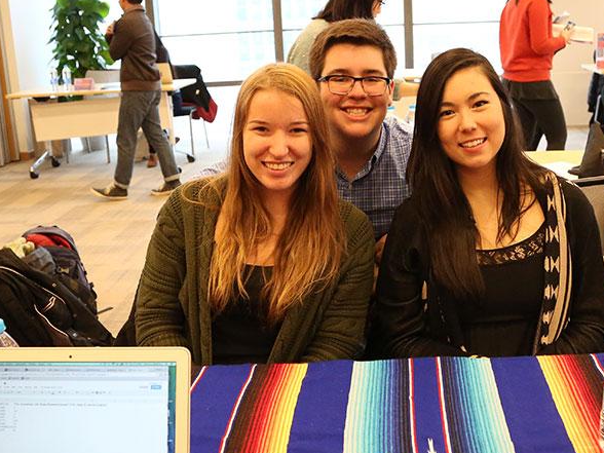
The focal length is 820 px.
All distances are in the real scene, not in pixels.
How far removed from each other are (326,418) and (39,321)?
5.05 feet

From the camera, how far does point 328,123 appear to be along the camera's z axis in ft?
6.21

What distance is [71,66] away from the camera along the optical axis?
7710mm

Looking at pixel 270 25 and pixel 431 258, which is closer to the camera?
pixel 431 258

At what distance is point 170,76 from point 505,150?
549cm

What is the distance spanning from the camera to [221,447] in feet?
4.06

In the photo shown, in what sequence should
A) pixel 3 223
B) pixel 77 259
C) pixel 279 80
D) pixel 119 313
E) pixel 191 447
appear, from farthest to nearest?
1. pixel 3 223
2. pixel 119 313
3. pixel 77 259
4. pixel 279 80
5. pixel 191 447

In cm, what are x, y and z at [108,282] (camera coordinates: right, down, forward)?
(-98, 28, 416)

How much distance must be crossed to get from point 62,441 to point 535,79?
4.09 meters

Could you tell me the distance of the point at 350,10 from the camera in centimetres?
344

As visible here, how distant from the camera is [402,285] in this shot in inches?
67.8

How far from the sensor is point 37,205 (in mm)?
6033

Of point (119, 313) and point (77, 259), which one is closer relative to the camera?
point (77, 259)

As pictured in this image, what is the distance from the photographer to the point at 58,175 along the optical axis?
23.7 feet

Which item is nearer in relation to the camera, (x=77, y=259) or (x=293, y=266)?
(x=293, y=266)

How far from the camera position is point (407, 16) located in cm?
891

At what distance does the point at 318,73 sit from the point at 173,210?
0.51 m

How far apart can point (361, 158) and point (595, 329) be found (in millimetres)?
722

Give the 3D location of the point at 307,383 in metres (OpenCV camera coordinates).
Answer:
(0.01, 0.27, 1.43)

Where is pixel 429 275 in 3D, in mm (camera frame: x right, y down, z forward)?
(269, 104, 1710)

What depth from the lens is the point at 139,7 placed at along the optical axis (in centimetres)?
583

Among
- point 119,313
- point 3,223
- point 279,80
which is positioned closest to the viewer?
point 279,80

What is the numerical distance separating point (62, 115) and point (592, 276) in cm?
578
